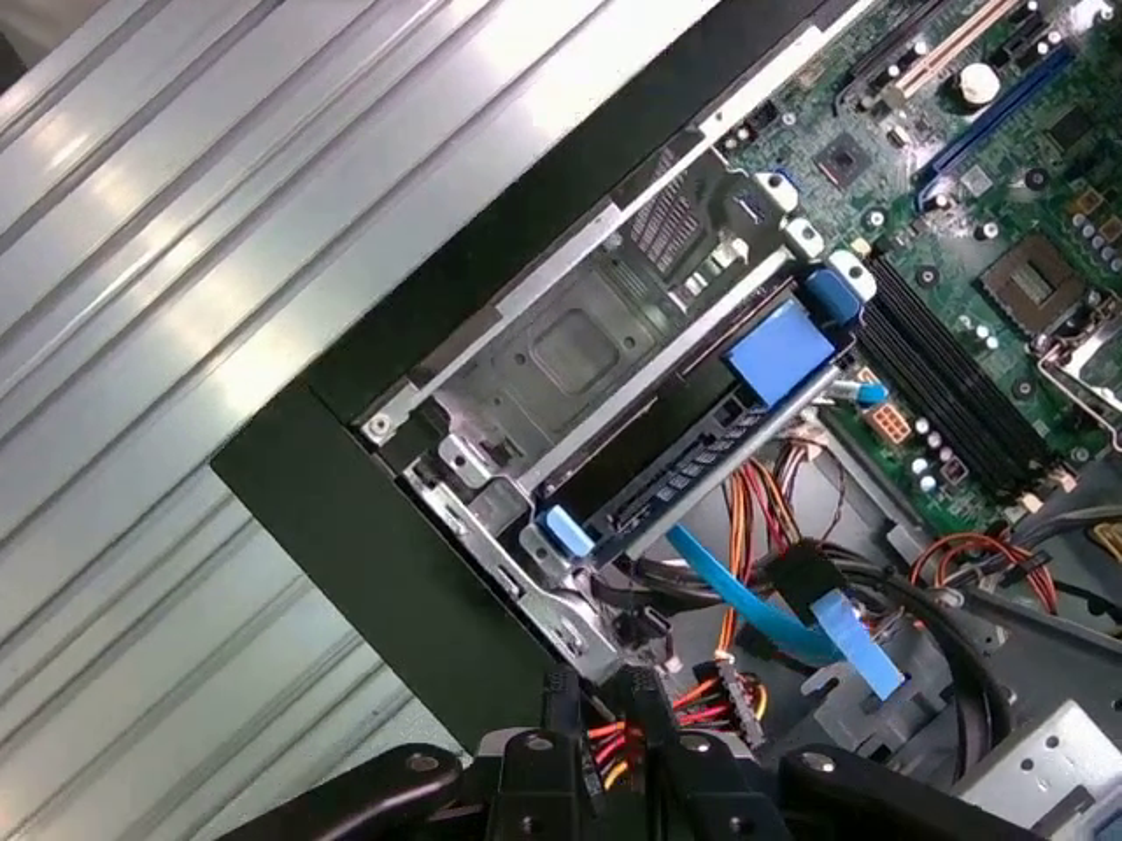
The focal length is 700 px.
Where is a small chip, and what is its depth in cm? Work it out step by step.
Position in the image: (844, 162)
Edges: (826, 176), (859, 147)
Span in pixels = sqrt((859 - 826)^2 + (176 - 147)^2) = 44 px
Real span: about 2.3 cm
Depth = focal length * real span / span in pixels = 700 * 2.3 / 44 = 36.6 cm
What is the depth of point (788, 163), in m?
0.345
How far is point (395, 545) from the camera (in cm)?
19.1
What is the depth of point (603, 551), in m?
0.221
